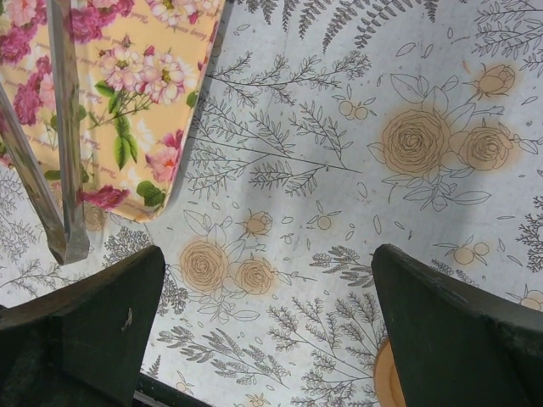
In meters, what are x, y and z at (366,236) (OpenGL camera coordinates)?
(0.063, -0.022, -0.243)

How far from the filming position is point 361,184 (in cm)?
24.2

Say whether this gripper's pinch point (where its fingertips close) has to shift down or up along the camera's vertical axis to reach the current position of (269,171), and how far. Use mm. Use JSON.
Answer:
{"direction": "up", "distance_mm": 42}

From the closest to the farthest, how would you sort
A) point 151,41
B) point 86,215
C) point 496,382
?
point 496,382 < point 151,41 < point 86,215

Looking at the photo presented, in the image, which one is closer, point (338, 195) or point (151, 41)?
point (338, 195)

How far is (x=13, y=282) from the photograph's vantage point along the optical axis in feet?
1.09

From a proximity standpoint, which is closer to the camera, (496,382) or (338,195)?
(496,382)

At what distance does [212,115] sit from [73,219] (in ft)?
0.41

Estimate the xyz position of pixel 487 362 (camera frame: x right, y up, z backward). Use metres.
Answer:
(0.042, -0.031, -0.071)

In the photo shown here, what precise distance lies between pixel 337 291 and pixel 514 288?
108 mm

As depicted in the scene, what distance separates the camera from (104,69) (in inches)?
11.06

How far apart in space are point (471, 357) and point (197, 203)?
22.4cm

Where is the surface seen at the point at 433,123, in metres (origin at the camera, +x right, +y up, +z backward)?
(0.100, 0.050, -0.227)

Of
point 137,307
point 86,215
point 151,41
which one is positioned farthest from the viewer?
point 86,215

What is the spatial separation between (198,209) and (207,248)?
0.03m

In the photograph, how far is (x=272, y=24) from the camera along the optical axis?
0.25 meters

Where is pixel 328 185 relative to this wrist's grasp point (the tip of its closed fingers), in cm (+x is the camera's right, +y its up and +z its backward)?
(4.0, 3.2, -9.8)

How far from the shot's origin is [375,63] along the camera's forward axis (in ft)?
0.77

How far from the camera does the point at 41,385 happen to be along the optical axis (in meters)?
0.07

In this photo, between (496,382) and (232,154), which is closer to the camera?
(496,382)

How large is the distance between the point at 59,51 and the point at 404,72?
252 millimetres

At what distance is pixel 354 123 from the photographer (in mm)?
240

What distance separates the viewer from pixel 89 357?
88mm

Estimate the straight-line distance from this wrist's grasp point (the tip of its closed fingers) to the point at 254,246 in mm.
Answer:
117

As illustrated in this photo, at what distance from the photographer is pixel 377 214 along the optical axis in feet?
0.79

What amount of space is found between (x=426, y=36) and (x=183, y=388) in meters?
0.31

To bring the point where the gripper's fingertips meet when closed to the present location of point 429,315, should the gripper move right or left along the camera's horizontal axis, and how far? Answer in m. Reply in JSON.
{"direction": "right", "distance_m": 0.043}
